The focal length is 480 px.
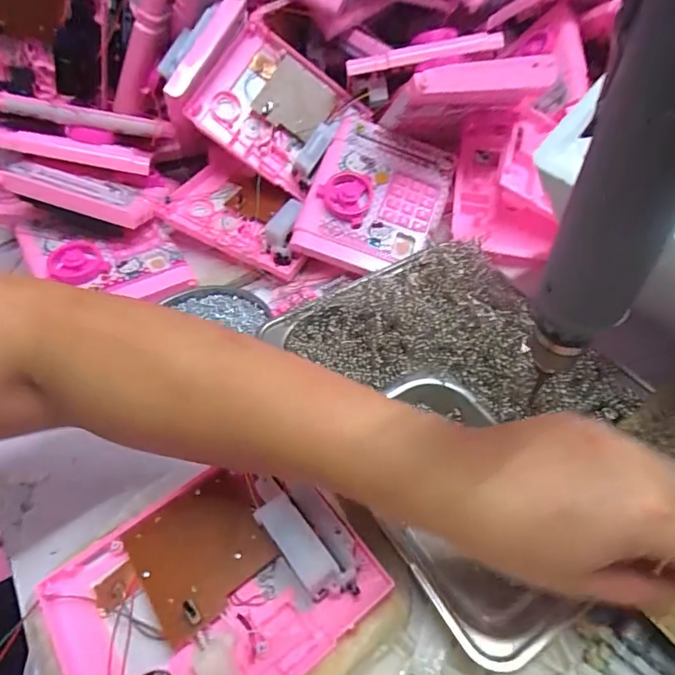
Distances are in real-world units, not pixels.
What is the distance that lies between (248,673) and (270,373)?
0.534ft

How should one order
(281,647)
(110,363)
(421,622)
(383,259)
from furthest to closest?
1. (383,259)
2. (421,622)
3. (281,647)
4. (110,363)

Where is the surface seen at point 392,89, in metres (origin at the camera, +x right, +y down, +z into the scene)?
(0.060, -0.273, 0.530)

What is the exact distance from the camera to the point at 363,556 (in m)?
0.282

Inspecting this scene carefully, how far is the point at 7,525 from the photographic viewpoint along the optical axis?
350 millimetres

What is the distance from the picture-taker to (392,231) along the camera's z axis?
471 mm

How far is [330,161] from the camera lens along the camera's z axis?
486 millimetres

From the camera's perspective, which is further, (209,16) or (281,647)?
(209,16)

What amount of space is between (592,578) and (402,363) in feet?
0.618

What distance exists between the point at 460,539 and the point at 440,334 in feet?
0.560

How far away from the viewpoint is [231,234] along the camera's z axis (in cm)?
50.2

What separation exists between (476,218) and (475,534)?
1.176 ft

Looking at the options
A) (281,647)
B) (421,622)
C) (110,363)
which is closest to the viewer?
(110,363)

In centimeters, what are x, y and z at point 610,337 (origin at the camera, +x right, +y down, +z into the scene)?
(23.0, 0.0, 40.5)

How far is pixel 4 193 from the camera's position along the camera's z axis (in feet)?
1.590

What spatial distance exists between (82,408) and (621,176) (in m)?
0.251

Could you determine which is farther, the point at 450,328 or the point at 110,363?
the point at 450,328

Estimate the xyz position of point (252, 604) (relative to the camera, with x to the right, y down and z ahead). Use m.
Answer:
(-0.049, 0.153, 0.276)

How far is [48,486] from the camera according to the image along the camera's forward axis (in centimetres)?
36.7

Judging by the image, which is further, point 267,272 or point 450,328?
point 267,272

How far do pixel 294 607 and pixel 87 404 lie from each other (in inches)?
6.33

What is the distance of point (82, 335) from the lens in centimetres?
23.5

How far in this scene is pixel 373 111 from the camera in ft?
1.731
